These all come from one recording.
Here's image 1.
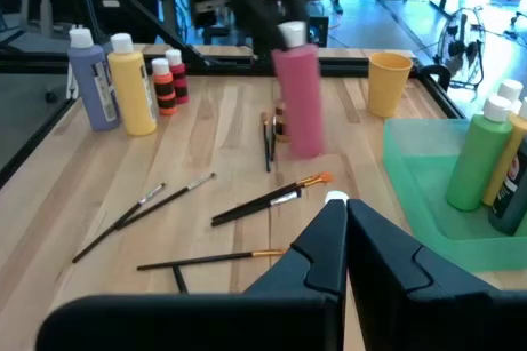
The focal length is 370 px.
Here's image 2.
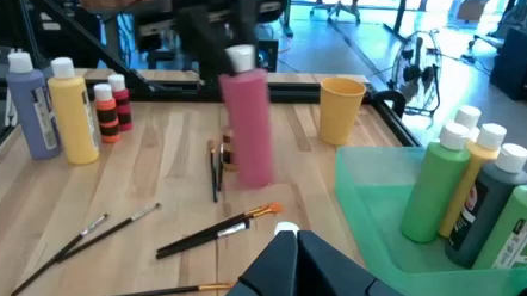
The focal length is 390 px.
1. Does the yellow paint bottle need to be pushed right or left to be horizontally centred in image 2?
Right.
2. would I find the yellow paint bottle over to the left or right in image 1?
Left.
